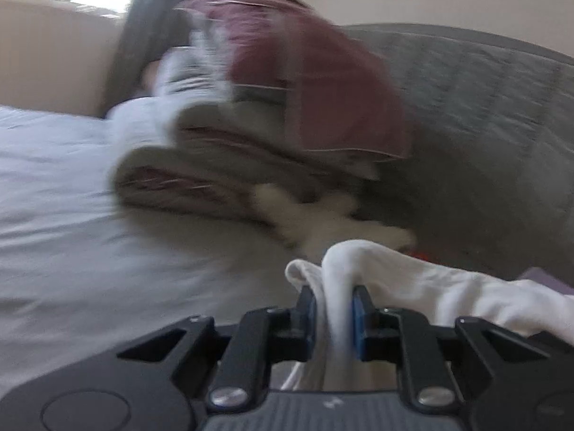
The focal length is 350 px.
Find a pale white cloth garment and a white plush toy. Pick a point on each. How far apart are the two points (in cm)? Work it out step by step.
Pale white cloth garment: pixel (396, 279), depth ≈ 19.1 cm
White plush toy: pixel (309, 228), depth ≈ 66.0 cm
Gap in the image plane ≈ 7.9 cm
Depth gap = 66.0 − 19.1 = 46.9 cm
Distance = √(gap in the image plane² + depth gap²) = √(7.9² + 46.9²) = 47.6 cm
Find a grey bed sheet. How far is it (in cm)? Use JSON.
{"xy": [65, 273], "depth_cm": 35.6}
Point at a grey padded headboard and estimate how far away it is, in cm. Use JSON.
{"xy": [545, 161], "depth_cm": 69.6}
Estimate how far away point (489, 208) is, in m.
0.757
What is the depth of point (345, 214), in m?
0.787
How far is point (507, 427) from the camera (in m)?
0.046
